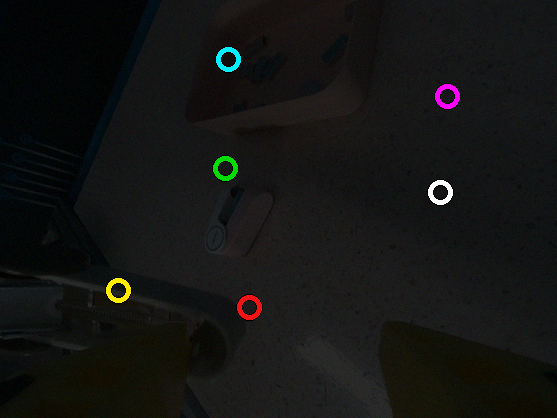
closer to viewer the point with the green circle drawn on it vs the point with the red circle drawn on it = The point with the red circle drawn on it
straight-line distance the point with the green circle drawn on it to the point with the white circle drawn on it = 21 centimeters
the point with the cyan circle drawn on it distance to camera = 36 centimeters
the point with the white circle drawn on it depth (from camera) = 20 centimeters
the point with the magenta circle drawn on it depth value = 21 centimeters
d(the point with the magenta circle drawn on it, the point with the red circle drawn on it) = 21 centimeters
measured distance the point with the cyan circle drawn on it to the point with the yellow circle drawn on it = 32 centimeters
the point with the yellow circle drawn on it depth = 10 centimeters
